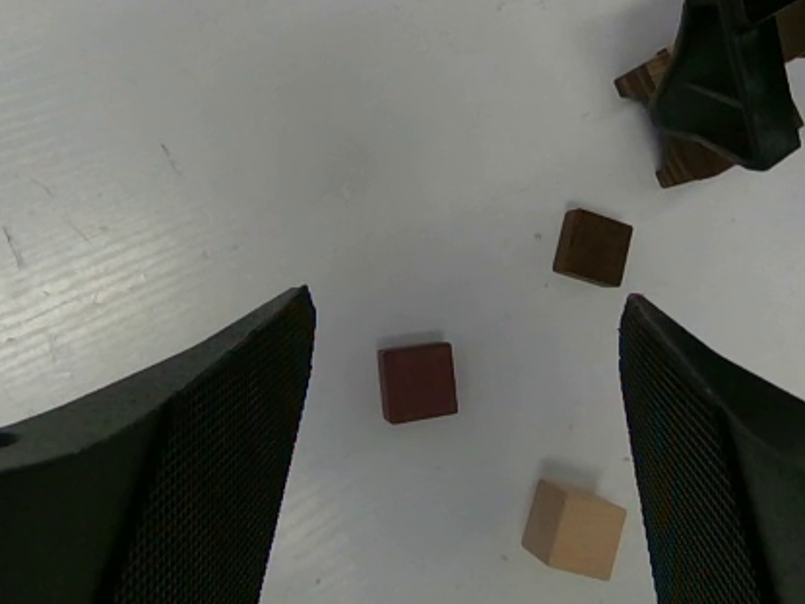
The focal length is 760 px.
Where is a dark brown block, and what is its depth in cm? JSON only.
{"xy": [414, 373], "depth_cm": 31.1}
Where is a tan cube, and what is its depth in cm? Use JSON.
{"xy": [575, 529], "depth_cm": 31.1}
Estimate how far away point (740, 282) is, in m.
0.39
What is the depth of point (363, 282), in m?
0.32
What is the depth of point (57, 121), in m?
0.29
